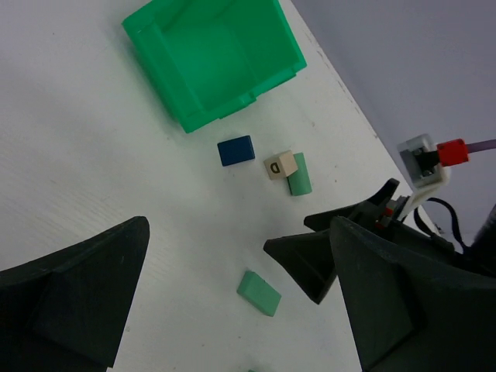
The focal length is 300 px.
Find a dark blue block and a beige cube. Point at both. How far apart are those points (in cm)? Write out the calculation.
Dark blue block: pixel (236, 150), depth ≈ 36.4 cm
Beige cube: pixel (281, 166), depth ≈ 40.0 cm
Offset in the image plane ≈ 6.0 cm
Depth offset = 40.0 - 36.4 = 3.6 cm
Distance = sqrt(offset in the image plane^2 + depth offset^2) = sqrt(6.0^2 + 3.6^2) = 7.0 cm
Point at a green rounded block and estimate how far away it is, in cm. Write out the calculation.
Location: (253, 288)
Opposite edges: (251, 304), (267, 283)
Size in pixels = sqrt((267 - 251)^2 + (304 - 283)^2) = 26 px
Physical size ≈ 3.2 cm
Distance from the camera = focal length * physical size / size in pixels = 300 * 3.2 / 26 = 36.9 cm
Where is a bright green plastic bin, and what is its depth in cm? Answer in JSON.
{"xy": [212, 54], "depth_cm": 37.6}
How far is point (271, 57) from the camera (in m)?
0.389
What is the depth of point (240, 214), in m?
0.372
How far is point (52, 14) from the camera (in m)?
0.260
